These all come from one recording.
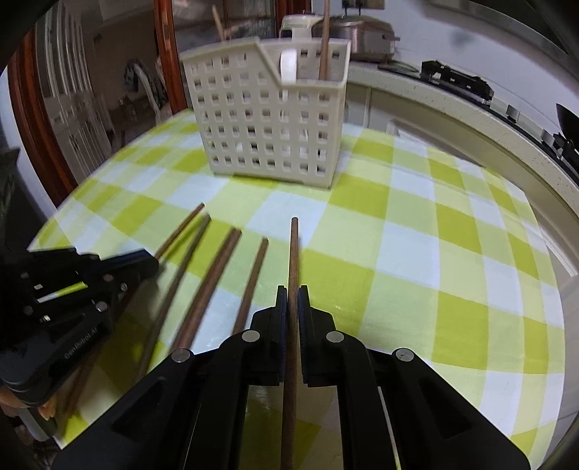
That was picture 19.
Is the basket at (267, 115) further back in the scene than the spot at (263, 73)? Yes.
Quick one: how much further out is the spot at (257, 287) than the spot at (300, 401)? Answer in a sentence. From the viewpoint, the spot at (257, 287) is farther than the spot at (300, 401) by approximately 5.0 cm.
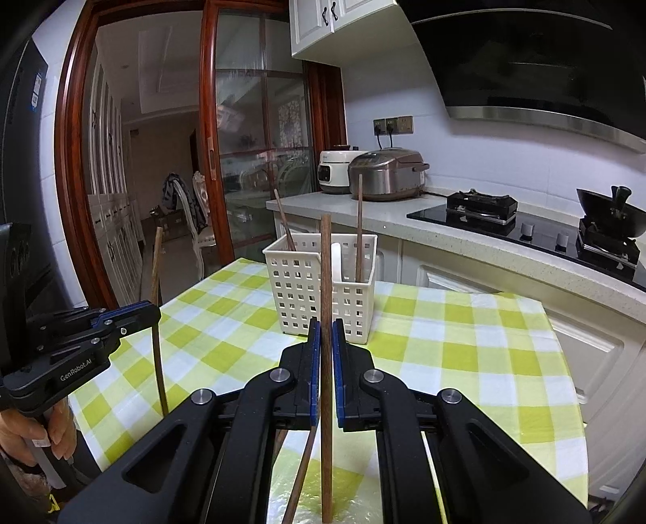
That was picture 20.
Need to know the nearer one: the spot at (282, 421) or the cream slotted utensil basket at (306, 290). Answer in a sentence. Of the spot at (282, 421) and the cream slotted utensil basket at (306, 290), nearest the camera position is the spot at (282, 421).
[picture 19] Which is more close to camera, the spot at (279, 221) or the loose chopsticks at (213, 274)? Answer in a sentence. For the spot at (279, 221) versus the loose chopsticks at (213, 274), closer to the camera is the loose chopsticks at (213, 274).
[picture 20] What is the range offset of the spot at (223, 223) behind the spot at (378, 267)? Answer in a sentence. Behind the spot at (378, 267), at a greater camera distance, sits the spot at (223, 223), by 43.4 cm.
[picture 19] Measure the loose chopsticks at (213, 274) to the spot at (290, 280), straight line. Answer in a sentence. Between the loose chopsticks at (213, 274) and the spot at (290, 280), the distance is 5.8 cm.
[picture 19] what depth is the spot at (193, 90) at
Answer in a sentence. In camera coordinates, the spot at (193, 90) has a depth of 16.5 cm.
